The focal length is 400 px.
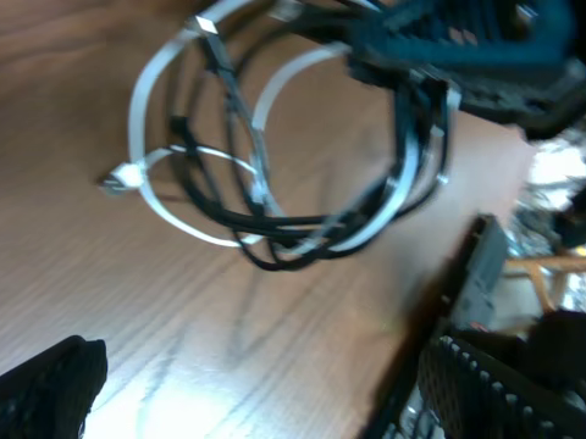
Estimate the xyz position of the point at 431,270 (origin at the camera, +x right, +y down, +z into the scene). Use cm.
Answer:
(15.7, 5.8, 46.4)

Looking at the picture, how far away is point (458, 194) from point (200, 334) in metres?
0.378

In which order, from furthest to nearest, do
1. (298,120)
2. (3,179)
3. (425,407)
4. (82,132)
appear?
(425,407)
(298,120)
(82,132)
(3,179)

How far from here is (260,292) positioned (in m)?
0.314

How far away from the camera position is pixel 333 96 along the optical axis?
1.269 feet

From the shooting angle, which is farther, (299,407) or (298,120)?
(298,120)

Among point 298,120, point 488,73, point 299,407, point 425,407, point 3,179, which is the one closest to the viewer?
point 488,73

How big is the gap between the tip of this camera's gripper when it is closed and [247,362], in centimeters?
22.1

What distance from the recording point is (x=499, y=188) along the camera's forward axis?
58.7 cm

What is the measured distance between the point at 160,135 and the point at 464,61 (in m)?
0.198

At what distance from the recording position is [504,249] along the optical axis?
0.535 meters

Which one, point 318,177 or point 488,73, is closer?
point 488,73

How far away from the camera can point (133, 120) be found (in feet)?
0.854

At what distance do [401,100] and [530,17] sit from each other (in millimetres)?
50

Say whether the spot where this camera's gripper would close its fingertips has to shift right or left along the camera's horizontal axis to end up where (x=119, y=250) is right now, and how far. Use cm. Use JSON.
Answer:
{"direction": "left", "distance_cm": 10.4}

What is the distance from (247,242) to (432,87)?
184 millimetres

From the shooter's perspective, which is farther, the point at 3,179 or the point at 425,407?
the point at 425,407

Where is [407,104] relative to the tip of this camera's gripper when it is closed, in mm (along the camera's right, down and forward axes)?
(54, -81, 72)

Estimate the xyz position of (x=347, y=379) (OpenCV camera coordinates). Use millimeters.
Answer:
(49, 147, 366)

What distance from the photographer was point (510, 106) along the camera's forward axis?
16.4 cm

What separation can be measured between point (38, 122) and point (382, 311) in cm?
33.6

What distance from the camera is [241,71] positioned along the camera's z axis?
32.0 cm

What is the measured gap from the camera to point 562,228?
1.656 meters

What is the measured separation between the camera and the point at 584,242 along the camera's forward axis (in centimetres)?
157.2

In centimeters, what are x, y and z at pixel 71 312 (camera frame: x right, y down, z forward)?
(-13.2, 5.6, 22.7)

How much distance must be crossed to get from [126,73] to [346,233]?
191mm

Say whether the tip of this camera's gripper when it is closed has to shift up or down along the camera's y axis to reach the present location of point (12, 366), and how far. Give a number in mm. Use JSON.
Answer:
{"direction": "down", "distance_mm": 47}
